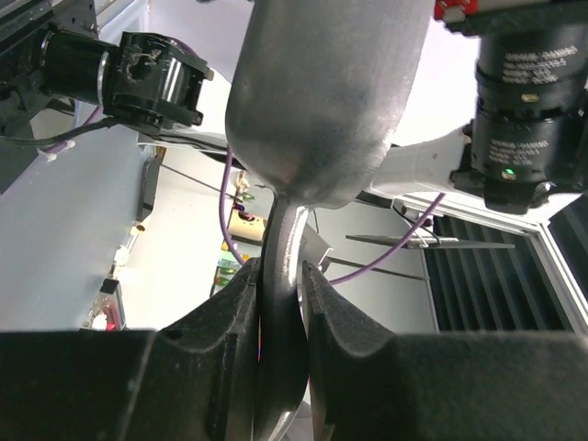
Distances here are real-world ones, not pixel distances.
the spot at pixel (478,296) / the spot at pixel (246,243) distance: 1886 mm.
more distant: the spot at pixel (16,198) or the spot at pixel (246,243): The spot at pixel (246,243).
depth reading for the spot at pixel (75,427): 29 mm.
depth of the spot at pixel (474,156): 256 mm.
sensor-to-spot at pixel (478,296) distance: 2796 mm.
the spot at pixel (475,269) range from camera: 2920 mm.
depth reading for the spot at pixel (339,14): 92 mm.
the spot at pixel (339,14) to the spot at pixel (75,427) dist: 100 mm.
